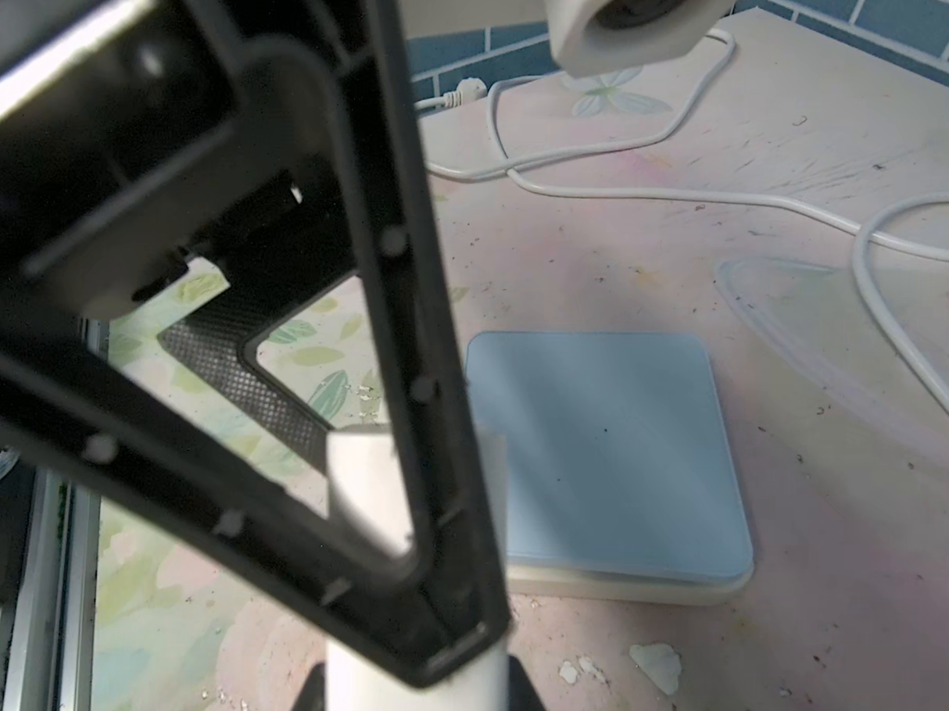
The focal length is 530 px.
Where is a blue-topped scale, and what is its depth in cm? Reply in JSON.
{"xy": [610, 454], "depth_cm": 24.9}
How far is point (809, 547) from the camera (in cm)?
24.5
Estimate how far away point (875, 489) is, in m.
0.255
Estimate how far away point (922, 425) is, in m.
0.271
